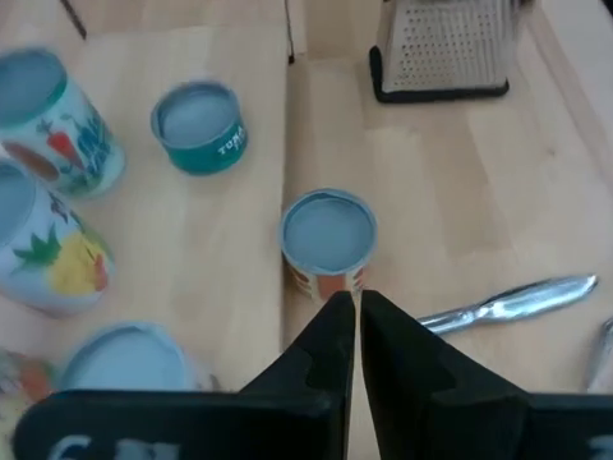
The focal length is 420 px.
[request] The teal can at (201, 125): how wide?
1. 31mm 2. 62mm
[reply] 2
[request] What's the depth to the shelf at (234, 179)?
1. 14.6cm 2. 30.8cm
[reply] 2
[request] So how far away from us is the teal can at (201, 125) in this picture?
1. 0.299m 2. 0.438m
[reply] 1
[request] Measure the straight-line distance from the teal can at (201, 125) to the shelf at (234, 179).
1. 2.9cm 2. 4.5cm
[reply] 2
